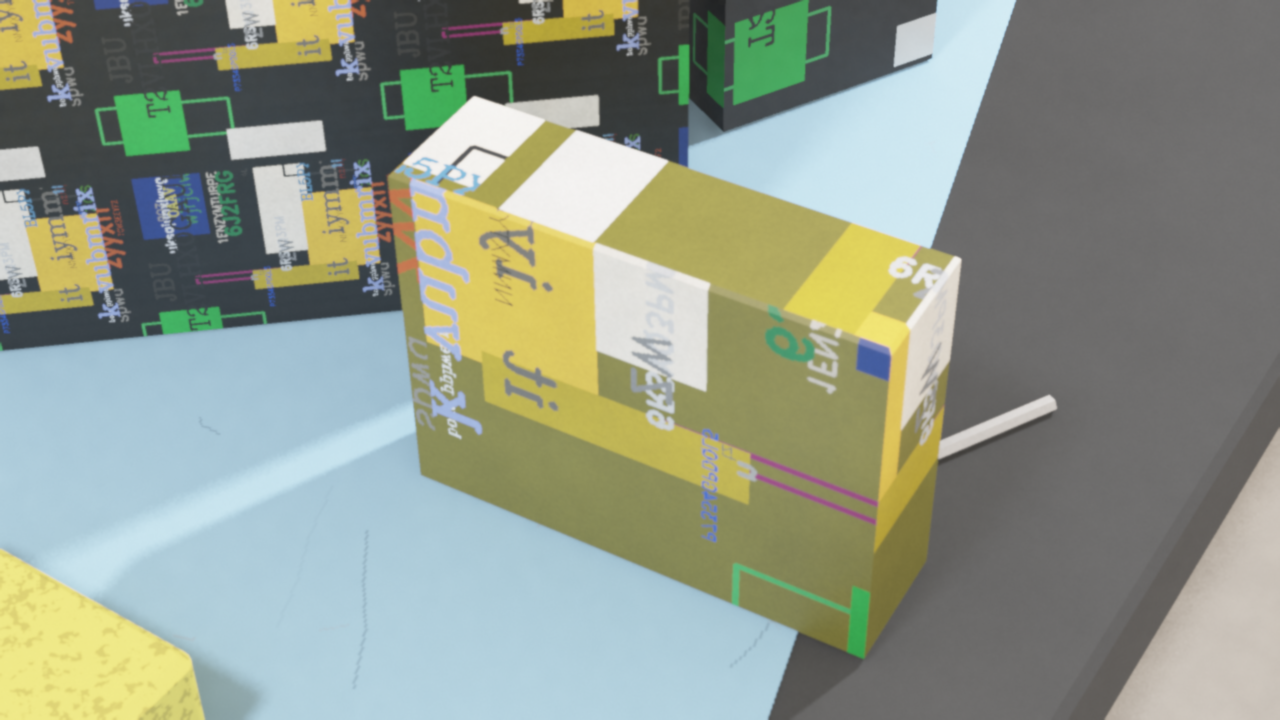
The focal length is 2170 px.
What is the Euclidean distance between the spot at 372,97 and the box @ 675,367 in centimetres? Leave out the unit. 9.3
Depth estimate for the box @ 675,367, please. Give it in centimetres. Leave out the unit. 35.2
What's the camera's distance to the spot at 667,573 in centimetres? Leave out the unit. 38.6
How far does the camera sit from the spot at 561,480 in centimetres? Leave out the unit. 38.6
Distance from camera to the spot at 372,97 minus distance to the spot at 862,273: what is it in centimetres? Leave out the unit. 6.8
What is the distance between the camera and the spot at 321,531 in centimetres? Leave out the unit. 39.7
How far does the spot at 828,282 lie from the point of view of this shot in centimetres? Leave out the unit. 33.7
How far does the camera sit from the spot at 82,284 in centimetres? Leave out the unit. 42.6
